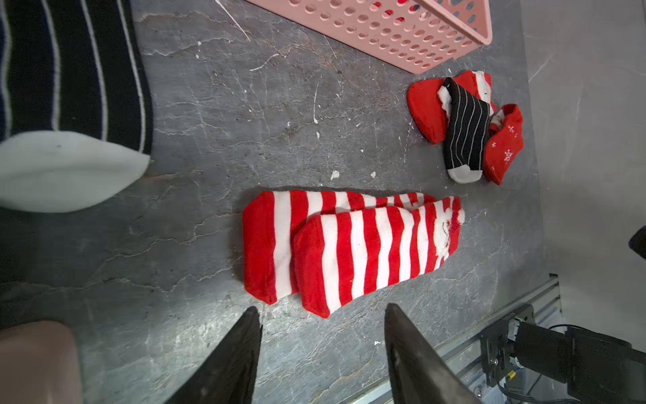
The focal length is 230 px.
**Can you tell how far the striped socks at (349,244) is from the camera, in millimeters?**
Somewhere near 196 mm.

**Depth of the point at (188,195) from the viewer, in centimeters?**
Roughly 15.2 cm.

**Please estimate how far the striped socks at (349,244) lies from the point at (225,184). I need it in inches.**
About 4.3 in, straight-line.

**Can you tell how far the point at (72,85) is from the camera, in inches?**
Approximately 4.7 in.

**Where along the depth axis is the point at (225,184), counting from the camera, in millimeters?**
165 mm, roughly.

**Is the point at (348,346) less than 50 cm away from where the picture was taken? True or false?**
true

